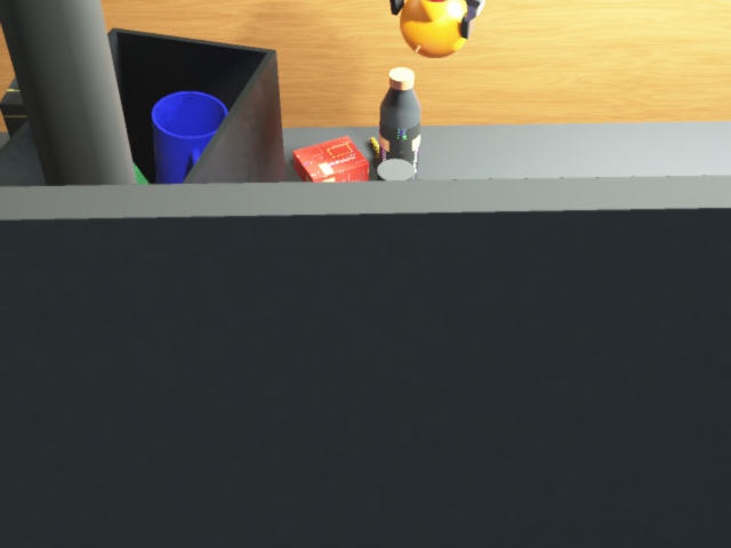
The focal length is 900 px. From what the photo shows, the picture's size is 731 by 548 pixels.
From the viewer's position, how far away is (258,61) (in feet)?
3.354

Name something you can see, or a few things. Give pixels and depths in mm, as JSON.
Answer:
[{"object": "bottle", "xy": [400, 120], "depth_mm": 1117}, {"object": "box", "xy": [331, 162], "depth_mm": 1181}]

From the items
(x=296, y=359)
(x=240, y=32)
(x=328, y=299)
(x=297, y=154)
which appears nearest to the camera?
(x=328, y=299)

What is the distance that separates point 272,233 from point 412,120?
2.626ft

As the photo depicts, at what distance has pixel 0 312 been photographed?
1.225 feet

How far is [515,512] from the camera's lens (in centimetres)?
49.3

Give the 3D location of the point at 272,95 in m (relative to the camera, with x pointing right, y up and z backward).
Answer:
(-0.106, 0.204, -1.030)

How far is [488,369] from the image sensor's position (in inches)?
16.06

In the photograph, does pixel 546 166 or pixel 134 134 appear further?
pixel 546 166

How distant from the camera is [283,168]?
1125 mm

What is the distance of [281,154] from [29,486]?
695 millimetres

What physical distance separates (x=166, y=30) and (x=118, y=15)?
0.075 m

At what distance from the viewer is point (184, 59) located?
1.047 metres

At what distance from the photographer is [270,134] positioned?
104.7cm

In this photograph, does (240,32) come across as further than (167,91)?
Yes

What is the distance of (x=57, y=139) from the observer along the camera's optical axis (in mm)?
554

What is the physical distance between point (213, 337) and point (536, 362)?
144 millimetres

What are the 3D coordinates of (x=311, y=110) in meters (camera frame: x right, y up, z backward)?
(-0.092, 0.278, -1.537)
